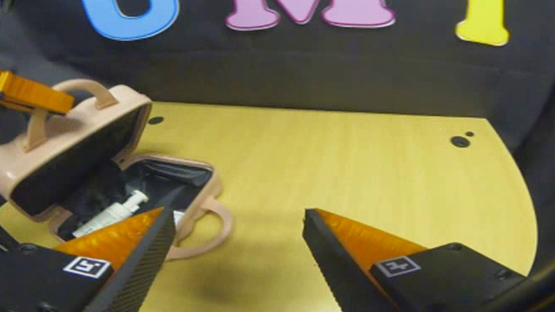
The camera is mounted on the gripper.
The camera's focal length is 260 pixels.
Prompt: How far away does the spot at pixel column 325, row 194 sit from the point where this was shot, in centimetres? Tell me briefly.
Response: 48.0 cm, roughly.

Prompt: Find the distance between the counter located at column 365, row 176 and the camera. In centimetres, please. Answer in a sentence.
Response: It's 50.8 cm away.

